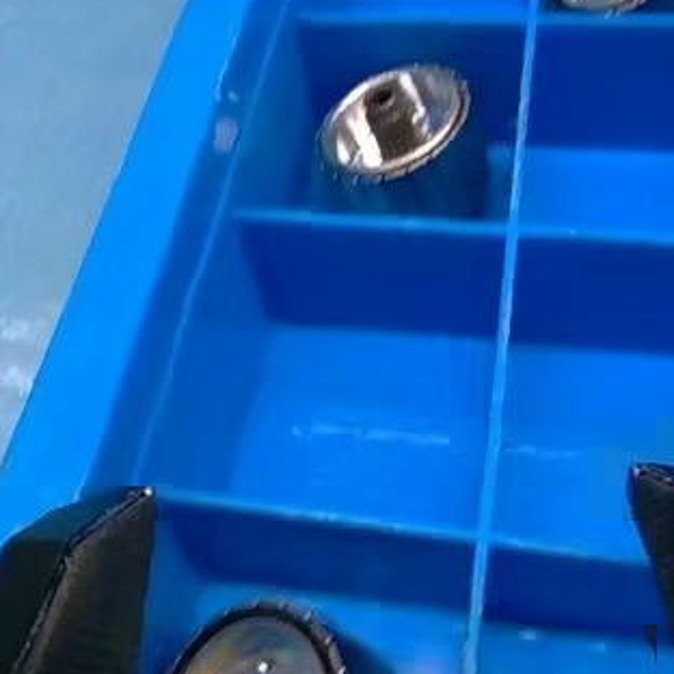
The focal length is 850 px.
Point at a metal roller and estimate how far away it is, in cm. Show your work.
Position in the image: (400, 143)
Edge pixels: (318, 141), (480, 141)
Span in pixels = 480 - 318 = 162 px
Actual span ≈ 3.5 cm
Depth = focal length * actual span / span in pixels = 850 * 3.5 / 162 = 18.4 cm
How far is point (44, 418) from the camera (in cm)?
12.9
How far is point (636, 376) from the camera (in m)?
0.168
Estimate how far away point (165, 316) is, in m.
0.141
